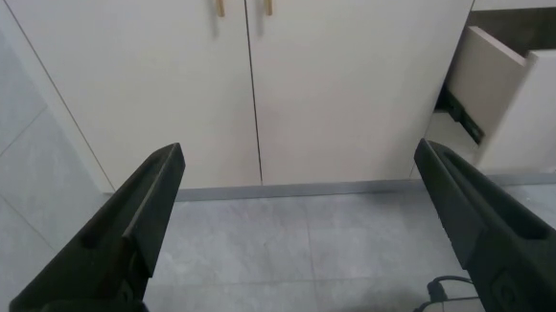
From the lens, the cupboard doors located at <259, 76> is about 25.7 inches away.
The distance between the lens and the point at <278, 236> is 35.5 inches.
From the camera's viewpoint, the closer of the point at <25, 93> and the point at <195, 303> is the point at <25, 93>.
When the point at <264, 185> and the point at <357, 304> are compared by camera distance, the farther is the point at <264, 185>.
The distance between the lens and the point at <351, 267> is 32.7 inches.
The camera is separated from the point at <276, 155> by 32.0 inches.
